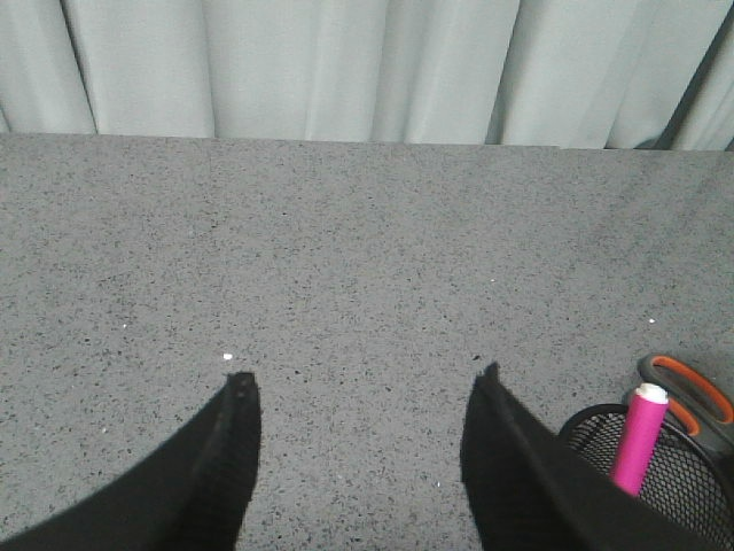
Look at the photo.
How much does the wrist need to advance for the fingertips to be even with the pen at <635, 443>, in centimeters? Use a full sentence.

The remaining forward travel before the fingers are even with the pen at <635, 443> is 12.8cm.

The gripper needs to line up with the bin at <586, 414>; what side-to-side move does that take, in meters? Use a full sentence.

Seen from the wrist camera, the bin at <586, 414> is offset from the fingertips by 0.113m right.

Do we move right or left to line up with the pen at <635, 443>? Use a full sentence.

The side of the gripper that the pen at <635, 443> is on is the right.

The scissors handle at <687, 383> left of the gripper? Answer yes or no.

no

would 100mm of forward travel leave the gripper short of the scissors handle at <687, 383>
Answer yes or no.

yes

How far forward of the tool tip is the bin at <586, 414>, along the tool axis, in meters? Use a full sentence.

Looking down the gripper's axis, the fingertips are behind the bin at <586, 414> by 0.143m.

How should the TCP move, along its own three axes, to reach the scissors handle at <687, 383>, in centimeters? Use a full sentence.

Measured from the fingertips in gripper coordinates, the scissors handle at <687, 383> lies 24.9cm right, 17.5cm down and 27.3cm forward.

